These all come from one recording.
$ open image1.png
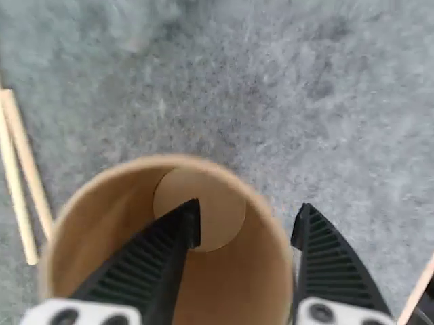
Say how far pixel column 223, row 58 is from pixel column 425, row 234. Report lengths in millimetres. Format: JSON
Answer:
{"estimate_mm": 151}
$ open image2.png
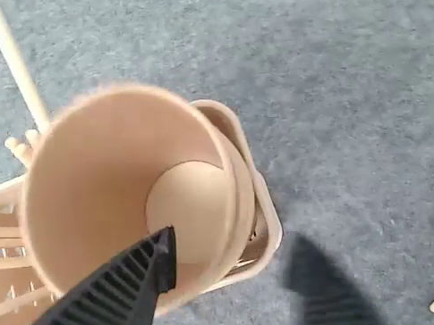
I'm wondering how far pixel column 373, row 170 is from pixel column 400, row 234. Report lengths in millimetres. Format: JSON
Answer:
{"estimate_mm": 50}
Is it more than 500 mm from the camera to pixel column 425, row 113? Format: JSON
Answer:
{"estimate": false}
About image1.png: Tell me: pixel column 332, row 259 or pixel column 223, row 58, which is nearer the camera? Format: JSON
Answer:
{"estimate": "pixel column 332, row 259"}
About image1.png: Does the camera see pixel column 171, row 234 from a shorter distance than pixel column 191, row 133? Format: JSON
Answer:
{"estimate": true}
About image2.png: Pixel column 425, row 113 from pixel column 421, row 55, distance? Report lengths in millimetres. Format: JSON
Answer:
{"estimate_mm": 46}
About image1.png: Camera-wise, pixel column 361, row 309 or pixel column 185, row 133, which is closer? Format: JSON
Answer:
{"estimate": "pixel column 361, row 309"}
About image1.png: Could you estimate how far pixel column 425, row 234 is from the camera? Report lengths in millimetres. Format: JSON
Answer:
{"estimate_mm": 175}
